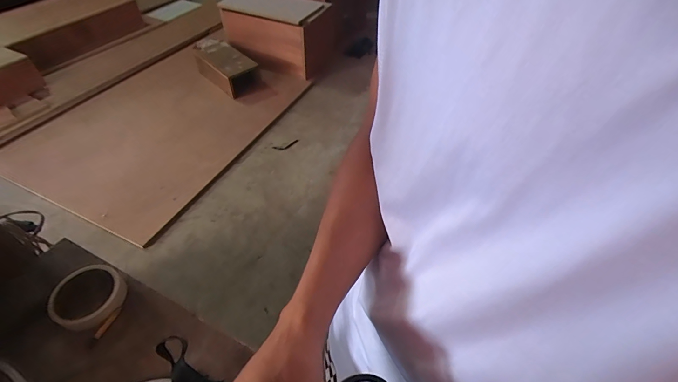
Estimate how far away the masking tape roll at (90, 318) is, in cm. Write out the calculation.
Endpoints: (53, 321), (116, 270)
Actual span ≈ 11.6 cm
Span in the image = √((116 - 53)² + (321 - 270)²) = 81 px
Focal length ≈ 330 px
Depth = focal length × actual span / span in the image = 330 × 11.6 / 81 = 47.3 cm
